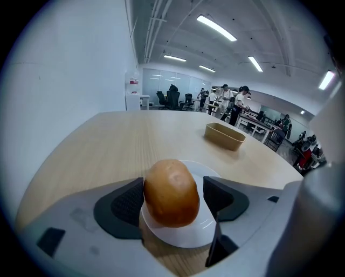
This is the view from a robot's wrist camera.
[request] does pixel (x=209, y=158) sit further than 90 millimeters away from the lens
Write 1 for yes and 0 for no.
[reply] 1
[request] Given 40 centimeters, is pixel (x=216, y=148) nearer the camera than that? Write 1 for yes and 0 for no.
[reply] 1
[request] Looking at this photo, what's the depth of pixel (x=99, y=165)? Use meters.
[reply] 0.138 meters
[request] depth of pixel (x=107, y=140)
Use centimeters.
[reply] 22.5 centimeters
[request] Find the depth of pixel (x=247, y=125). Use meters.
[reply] 3.529 meters
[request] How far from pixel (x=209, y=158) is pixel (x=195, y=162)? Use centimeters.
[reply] 5.9 centimeters
